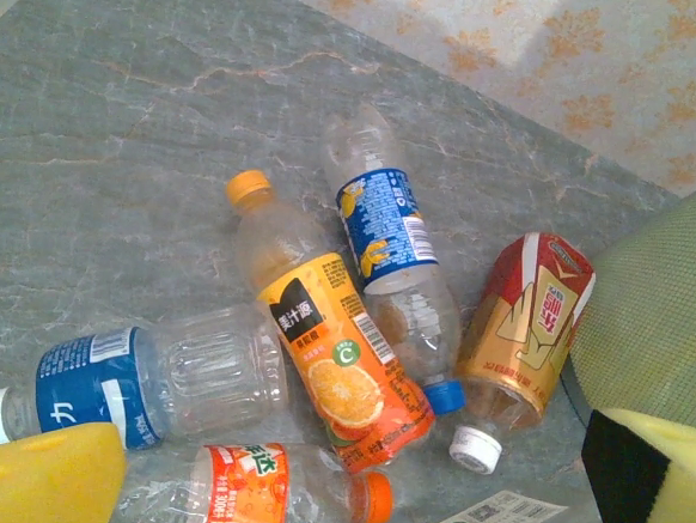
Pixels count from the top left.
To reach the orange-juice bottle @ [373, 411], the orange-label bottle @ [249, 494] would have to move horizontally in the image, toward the right.
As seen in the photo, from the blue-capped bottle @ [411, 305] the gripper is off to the left.
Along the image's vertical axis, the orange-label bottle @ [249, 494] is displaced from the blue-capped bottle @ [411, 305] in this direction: down.
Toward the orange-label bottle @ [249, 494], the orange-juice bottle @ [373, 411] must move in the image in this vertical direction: down.
